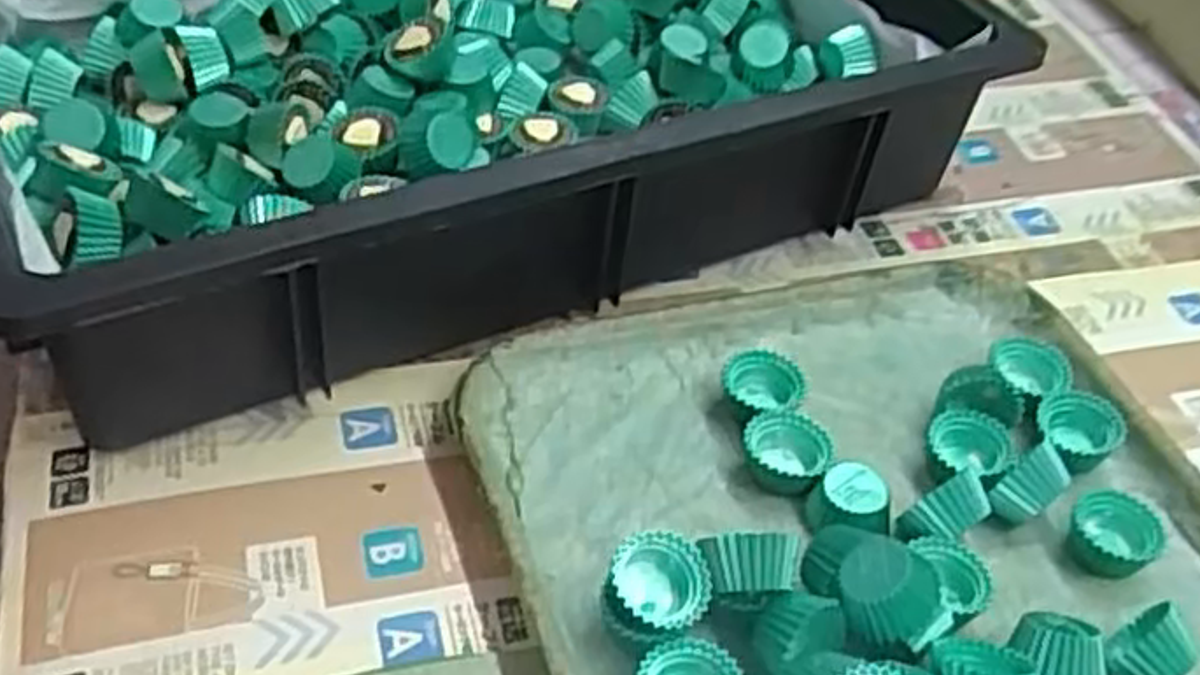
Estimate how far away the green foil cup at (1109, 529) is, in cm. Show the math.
Edges: (1065, 536), (1167, 535)
Physical size ≈ 3.6 cm
Size in the image = √((1167 − 1065)² + (536 − 535)²) = 102 px
Focal length ≈ 1210 px
Depth = focal length × physical size ÷ size in the image = 1210 × 3.6 ÷ 102 = 42.7 cm
